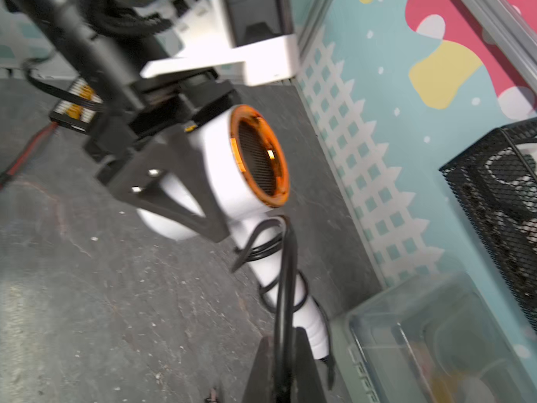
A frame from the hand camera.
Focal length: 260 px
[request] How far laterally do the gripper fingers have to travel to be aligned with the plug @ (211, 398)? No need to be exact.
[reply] 11 cm to the left
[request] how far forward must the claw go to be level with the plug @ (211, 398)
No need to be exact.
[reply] 18 cm
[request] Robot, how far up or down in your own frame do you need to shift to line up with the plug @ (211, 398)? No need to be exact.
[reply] 35 cm down
